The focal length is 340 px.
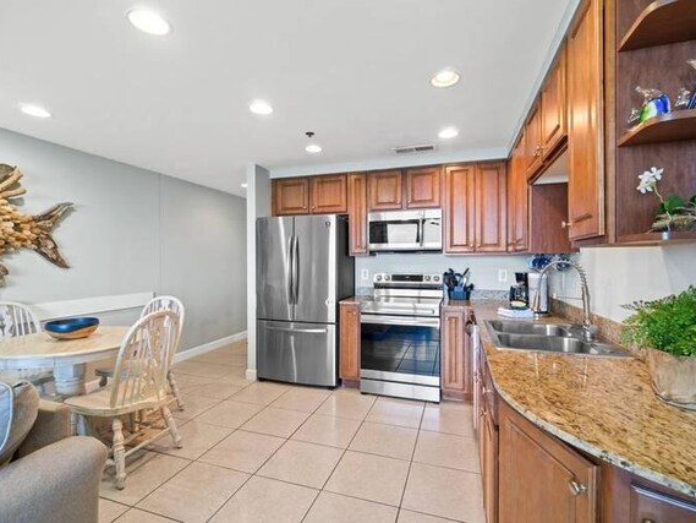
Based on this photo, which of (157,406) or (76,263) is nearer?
(157,406)

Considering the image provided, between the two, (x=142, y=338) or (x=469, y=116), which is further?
(x=469, y=116)

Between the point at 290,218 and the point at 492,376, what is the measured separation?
2.65m

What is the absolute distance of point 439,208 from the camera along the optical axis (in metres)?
3.37

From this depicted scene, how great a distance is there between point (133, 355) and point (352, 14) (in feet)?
7.55

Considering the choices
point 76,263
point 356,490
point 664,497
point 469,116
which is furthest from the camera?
point 76,263

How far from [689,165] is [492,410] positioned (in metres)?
1.12

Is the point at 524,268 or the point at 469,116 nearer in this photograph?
the point at 469,116

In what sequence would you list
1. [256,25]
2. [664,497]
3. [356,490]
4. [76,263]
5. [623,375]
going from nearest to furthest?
[664,497] → [623,375] → [256,25] → [356,490] → [76,263]

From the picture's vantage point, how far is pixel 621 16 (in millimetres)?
1081

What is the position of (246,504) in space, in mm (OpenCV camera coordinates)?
(-552, 1313, 1824)

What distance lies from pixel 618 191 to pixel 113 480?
292 cm

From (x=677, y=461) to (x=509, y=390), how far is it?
44 cm

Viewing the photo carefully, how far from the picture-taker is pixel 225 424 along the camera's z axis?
270 centimetres

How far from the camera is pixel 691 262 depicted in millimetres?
1207

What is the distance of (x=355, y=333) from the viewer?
132 inches

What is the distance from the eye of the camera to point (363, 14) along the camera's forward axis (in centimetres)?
145

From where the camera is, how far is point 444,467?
215cm

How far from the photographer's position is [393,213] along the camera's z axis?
3479 mm

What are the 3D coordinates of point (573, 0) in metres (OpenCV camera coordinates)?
(0.90, -1.04, 1.35)

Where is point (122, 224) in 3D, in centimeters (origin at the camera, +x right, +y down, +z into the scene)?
(-245, -40, 365)

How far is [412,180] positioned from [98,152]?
3127mm

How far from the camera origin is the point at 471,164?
3.30 metres
